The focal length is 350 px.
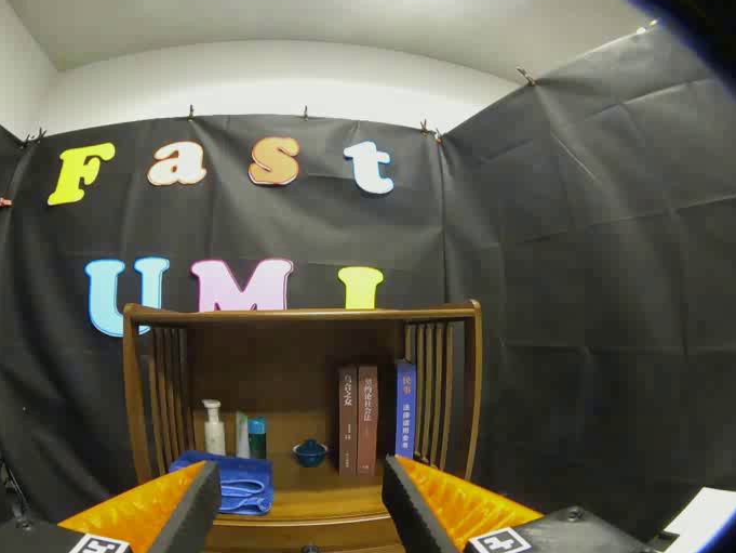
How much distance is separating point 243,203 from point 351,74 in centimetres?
104.0

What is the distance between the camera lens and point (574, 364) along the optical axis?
0.873 m

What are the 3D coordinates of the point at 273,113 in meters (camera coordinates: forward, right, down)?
(1.328, -0.357, -0.814)

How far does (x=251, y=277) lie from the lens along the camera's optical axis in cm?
110.8

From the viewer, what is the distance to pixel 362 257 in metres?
1.242

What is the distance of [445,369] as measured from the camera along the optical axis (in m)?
0.644

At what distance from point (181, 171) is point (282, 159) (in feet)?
1.258

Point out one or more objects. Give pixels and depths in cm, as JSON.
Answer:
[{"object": "folded blue towel", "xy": [238, 483], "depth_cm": 45.1}, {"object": "white pump bottle", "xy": [213, 426], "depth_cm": 60.5}, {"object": "counter", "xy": [320, 505], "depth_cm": 47.6}, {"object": "small dark blue pot", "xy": [308, 451], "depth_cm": 65.6}, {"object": "teal bottle", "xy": [255, 437], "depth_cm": 62.2}]

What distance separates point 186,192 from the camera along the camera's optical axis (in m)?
1.111

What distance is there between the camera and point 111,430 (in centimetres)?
84.2

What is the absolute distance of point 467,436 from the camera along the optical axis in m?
0.508

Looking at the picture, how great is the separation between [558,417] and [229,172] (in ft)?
4.714

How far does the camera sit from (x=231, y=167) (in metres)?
1.184

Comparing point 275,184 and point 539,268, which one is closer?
point 539,268

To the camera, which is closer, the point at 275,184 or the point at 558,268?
the point at 558,268

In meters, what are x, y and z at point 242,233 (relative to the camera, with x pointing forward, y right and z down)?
(1.136, -0.415, -0.175)

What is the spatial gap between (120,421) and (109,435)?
87mm

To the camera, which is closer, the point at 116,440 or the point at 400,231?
the point at 116,440
